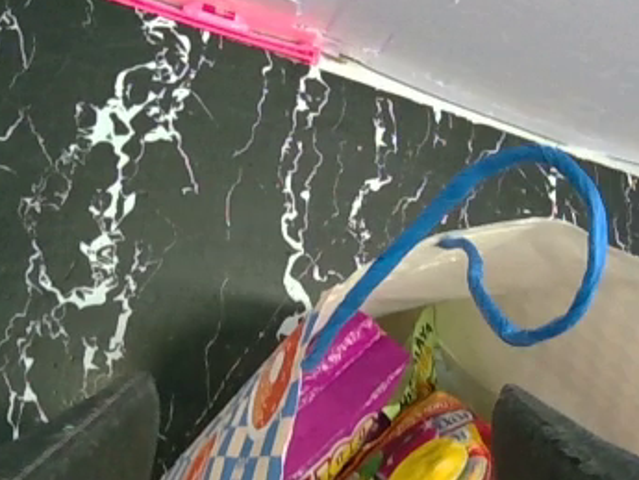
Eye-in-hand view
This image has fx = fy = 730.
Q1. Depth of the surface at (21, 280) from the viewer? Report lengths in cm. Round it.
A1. Roughly 46 cm.

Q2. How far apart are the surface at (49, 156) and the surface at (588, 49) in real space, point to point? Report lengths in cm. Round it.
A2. About 38 cm, straight-line.

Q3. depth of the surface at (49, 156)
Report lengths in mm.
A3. It's 481 mm away.

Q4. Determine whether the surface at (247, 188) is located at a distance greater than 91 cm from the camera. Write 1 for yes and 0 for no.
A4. 0

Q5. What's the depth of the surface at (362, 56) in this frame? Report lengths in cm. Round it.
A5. Approximately 57 cm.

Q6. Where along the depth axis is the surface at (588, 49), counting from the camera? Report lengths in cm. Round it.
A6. I'd estimate 53 cm.

